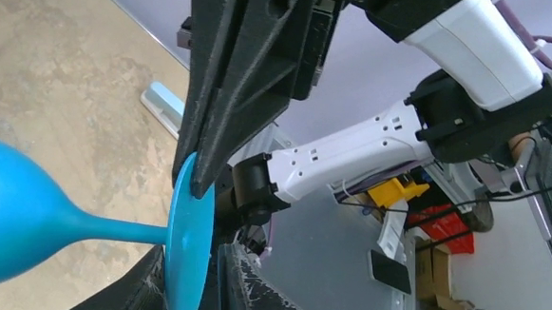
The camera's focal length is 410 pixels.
Input: Robot self-check: advance 3 cm in gripper direction; still short of the disc at pixel (189, 242)?
Output: no
